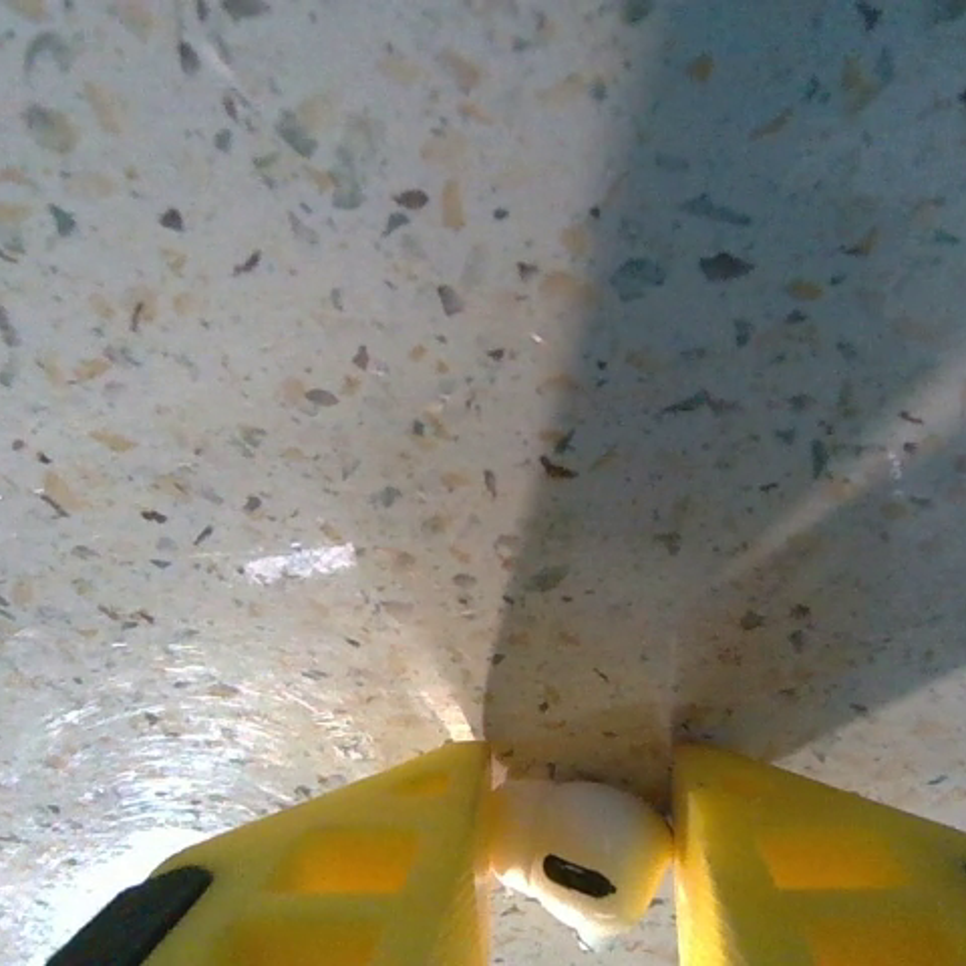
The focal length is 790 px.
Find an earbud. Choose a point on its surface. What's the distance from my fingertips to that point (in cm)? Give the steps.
Where the fingertips would meet: pixel (582, 783), depth ≈ 9.3 cm
Earbud: pixel (572, 854), depth ≈ 8.4 cm
Forward = object depth − fingertip depth = 8.4 − 9.3 = -0.9 cm
Right of the fingertips ≈ -0.1 cm
Down from the fingertips ≈ 0.4 cm
Straight-line distance = √(forward² + right² + down²) = √((-0.9)² + (-0.1)² + 0.4²) = 1.0 cm
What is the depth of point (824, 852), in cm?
7.1
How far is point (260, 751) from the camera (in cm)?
9.6
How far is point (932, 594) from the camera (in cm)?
7.5
